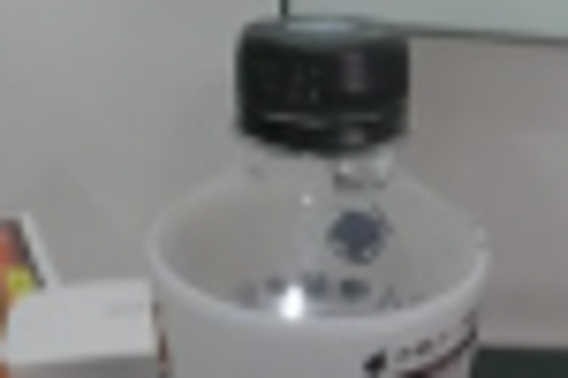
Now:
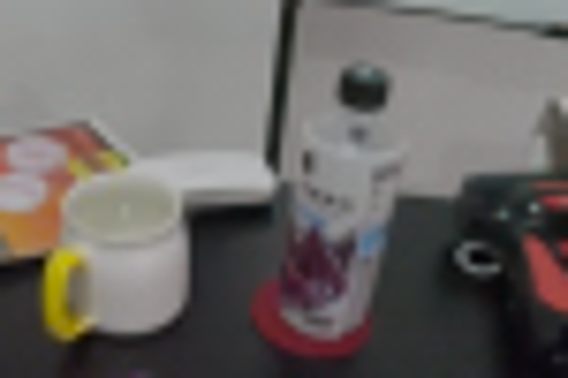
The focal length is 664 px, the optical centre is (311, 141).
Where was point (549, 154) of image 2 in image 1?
out of view
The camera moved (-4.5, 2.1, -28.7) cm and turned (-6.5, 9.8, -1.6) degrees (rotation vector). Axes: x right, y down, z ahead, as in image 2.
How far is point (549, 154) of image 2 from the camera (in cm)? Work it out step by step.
In image 1: out of view, so can't triangulate
Estimated depth ≈ 71.7 cm
